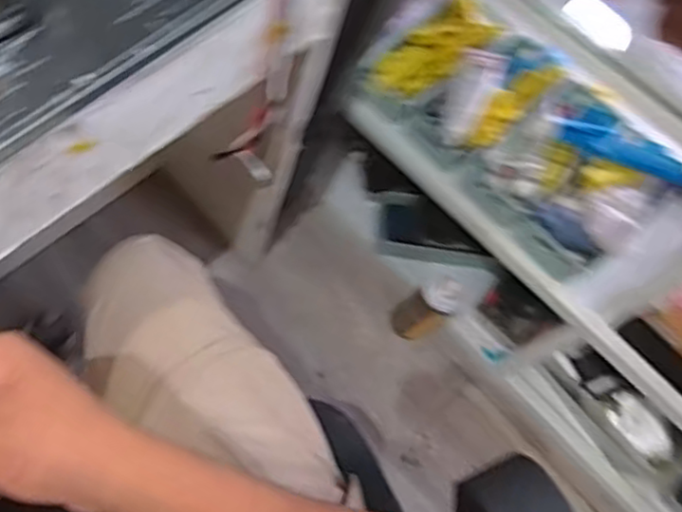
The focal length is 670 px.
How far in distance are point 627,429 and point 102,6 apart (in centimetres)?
103.4

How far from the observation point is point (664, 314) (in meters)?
1.004

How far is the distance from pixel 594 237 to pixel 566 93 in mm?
240

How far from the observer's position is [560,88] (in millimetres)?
1054

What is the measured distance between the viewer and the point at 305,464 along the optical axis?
0.560 meters

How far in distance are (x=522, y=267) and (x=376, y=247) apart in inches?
12.06

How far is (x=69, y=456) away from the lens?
0.309m

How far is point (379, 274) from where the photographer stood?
126.3 centimetres

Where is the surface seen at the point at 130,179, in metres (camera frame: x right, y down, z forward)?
(-0.409, -0.149, 1.239)

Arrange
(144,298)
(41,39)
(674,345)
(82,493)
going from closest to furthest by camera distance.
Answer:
(82,493) < (41,39) < (144,298) < (674,345)

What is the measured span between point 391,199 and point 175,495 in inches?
38.67

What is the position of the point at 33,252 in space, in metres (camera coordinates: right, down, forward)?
(-0.554, -0.004, 1.129)

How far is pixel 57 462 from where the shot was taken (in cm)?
30.6

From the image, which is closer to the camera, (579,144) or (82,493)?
(82,493)

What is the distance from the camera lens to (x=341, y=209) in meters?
1.273

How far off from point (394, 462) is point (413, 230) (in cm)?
38.7

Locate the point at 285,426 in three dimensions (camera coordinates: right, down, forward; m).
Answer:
(-0.049, 0.136, 0.561)

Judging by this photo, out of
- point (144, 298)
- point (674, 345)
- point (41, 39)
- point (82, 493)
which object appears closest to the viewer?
point (82, 493)

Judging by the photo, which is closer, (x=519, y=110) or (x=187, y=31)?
(x=187, y=31)

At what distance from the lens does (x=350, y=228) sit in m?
1.268

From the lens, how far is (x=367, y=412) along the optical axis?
1.216 m

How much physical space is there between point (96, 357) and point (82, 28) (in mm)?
296

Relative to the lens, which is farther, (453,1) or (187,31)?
(453,1)
